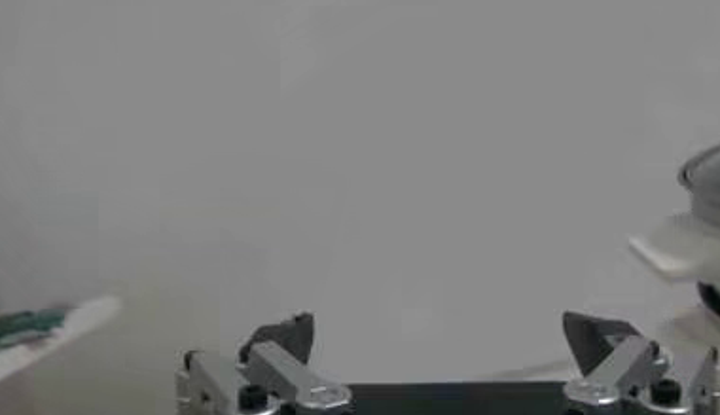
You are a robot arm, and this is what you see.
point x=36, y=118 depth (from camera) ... 29.4 inches
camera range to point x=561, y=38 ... 24.3 inches
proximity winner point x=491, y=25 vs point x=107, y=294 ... point x=491, y=25
